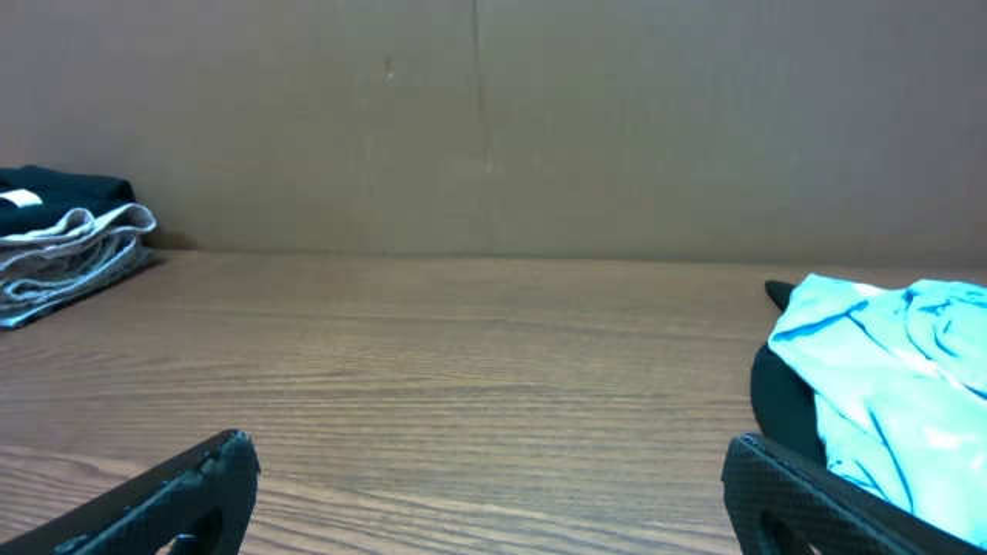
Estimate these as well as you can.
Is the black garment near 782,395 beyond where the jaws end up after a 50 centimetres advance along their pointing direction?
no

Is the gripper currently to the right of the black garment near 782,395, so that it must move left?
no

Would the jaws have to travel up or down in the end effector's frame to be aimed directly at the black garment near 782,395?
down

